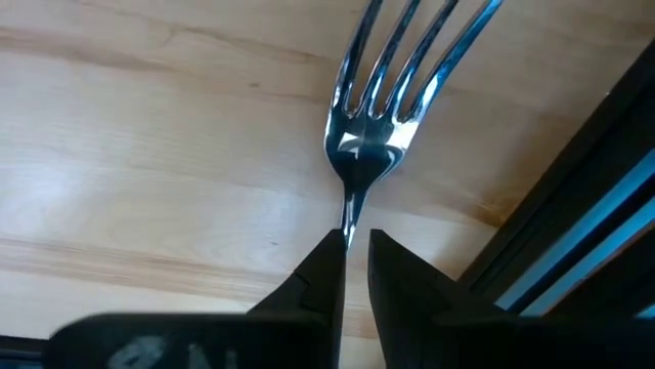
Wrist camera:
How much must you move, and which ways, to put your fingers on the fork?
2 mm right, 35 mm up, 4 mm back
